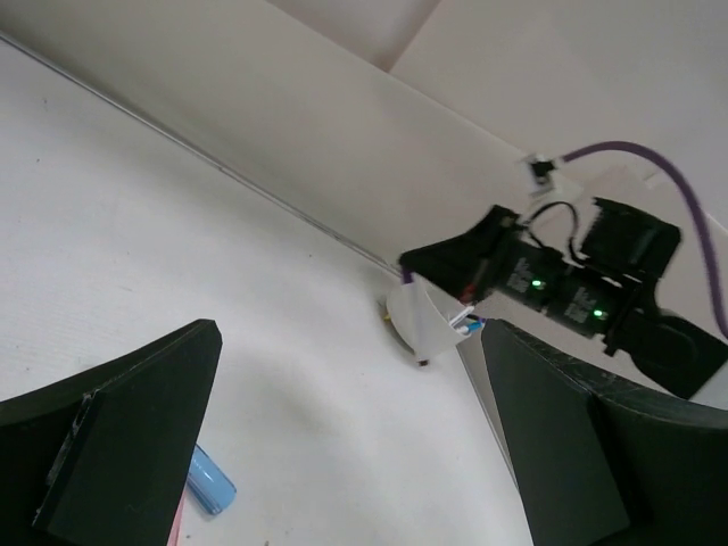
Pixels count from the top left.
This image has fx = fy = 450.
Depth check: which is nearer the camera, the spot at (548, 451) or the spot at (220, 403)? The spot at (548, 451) is closer.
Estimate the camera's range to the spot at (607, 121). 79.6 centimeters, roughly.
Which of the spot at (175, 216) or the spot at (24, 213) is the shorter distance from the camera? I'd say the spot at (24, 213).
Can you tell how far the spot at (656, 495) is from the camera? I'd say 6.2 centimeters.
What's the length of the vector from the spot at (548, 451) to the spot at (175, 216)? It's about 49.8 centimeters.
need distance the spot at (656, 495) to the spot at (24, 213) Best guess: 45.3 centimeters.
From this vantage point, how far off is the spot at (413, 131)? Estimated at 71.9 centimeters.
